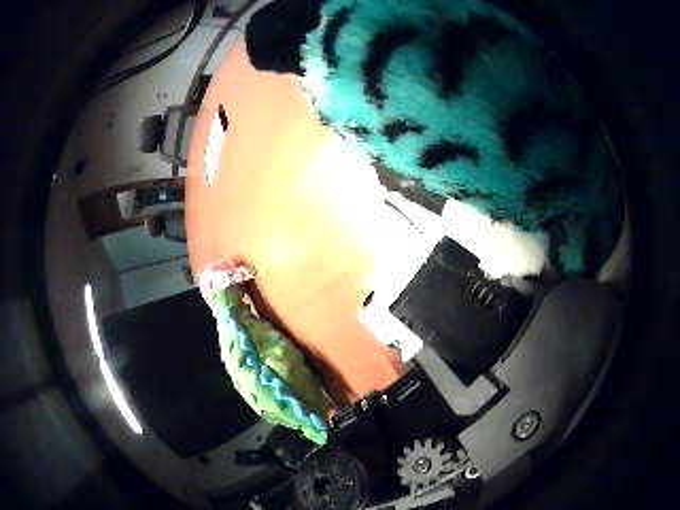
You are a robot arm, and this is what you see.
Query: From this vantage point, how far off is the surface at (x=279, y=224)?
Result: 5.0 in
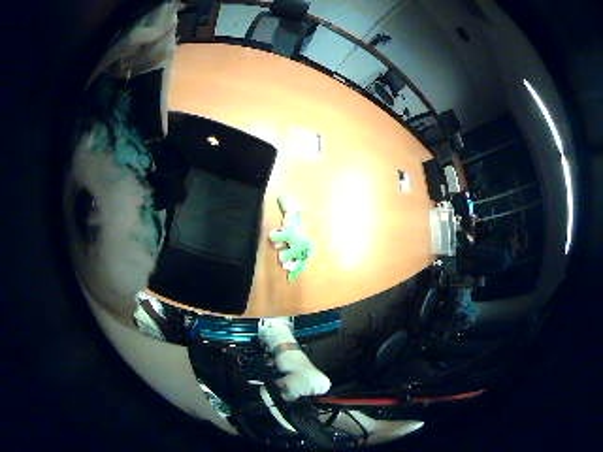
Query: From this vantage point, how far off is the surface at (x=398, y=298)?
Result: 66.3 in
